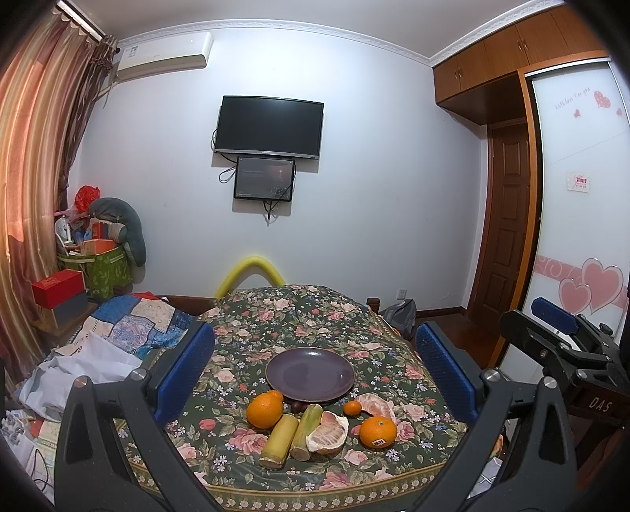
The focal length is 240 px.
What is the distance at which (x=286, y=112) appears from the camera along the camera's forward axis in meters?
1.46

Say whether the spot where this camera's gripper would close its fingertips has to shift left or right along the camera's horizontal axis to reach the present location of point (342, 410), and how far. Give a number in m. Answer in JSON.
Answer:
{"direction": "right", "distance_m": 0.050}

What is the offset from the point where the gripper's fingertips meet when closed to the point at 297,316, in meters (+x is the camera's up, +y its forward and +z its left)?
(-0.180, 0.688, 0.064)

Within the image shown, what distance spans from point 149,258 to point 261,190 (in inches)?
39.73

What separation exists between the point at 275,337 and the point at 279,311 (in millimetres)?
136

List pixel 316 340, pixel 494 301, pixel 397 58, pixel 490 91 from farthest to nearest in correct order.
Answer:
pixel 494 301
pixel 397 58
pixel 490 91
pixel 316 340

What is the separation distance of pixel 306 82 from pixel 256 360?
1.82 meters

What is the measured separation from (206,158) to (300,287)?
1.18 m

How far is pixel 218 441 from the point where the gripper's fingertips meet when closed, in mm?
328

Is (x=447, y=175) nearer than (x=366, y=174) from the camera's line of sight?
No

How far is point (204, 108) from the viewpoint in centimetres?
139.7

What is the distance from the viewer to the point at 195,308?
1052 millimetres

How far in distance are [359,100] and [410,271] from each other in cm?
149.5

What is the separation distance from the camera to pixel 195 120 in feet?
4.60

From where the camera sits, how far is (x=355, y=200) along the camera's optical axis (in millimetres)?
1765

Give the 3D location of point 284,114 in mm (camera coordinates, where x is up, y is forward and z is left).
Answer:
(954, 1461, 214)

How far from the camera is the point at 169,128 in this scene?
4.487ft

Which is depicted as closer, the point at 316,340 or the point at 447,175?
the point at 316,340

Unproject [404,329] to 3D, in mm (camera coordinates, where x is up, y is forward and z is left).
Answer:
(-539, 1590, -634)

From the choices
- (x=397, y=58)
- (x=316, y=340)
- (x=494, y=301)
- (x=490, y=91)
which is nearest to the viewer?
(x=316, y=340)

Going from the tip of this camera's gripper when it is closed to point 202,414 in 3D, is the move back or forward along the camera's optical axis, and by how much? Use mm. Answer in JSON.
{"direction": "forward", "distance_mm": 186}

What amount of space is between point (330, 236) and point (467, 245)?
57.08 inches

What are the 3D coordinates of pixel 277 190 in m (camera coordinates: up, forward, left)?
(0.424, 1.562, 0.252)

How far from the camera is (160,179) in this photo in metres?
1.44

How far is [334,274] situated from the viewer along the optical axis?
1.86 meters

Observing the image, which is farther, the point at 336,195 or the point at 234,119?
the point at 336,195

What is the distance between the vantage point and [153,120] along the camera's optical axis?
1319mm
